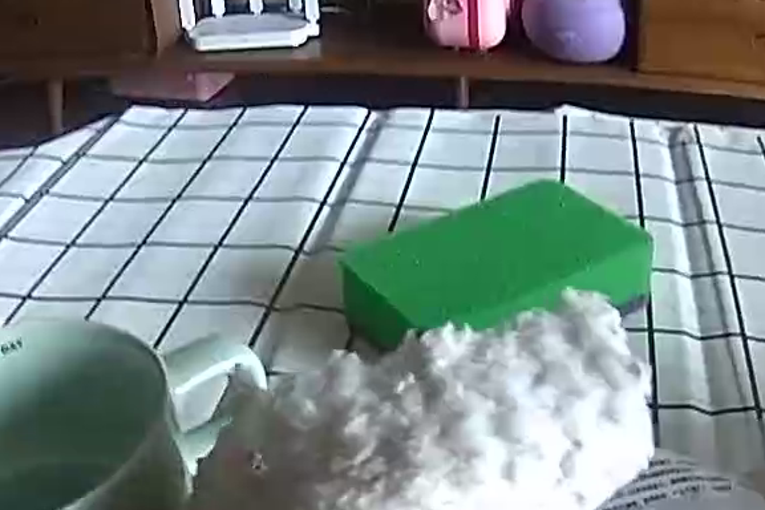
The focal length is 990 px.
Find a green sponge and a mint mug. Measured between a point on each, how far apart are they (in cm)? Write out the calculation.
Green sponge: at (501, 258), depth ≈ 34.7 cm
Mint mug: at (13, 480), depth ≈ 26.5 cm
Gap in the image plane ≈ 16.5 cm
Depth gap = 34.7 - 26.5 = 8.2 cm
Total distance = √(gap in the image plane² + depth gap²) = √(16.5² + 8.2²) = 18.4 cm
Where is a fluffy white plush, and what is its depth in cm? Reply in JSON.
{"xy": [412, 480], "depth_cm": 15.4}
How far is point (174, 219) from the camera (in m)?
0.450
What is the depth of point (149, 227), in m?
0.449
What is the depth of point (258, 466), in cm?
17.3
